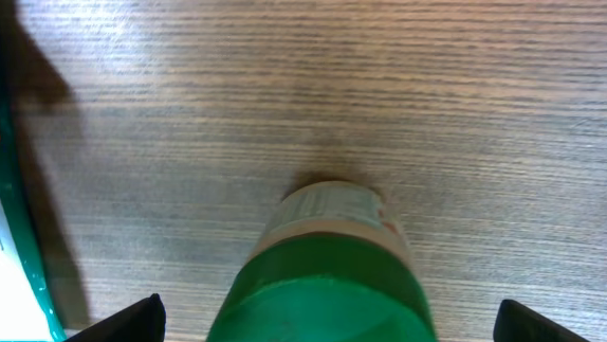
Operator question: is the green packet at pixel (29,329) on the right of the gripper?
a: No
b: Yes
a
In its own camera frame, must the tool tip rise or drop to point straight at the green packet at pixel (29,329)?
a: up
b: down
b
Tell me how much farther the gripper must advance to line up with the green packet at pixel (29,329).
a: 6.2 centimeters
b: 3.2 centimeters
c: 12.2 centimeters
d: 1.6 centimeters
a
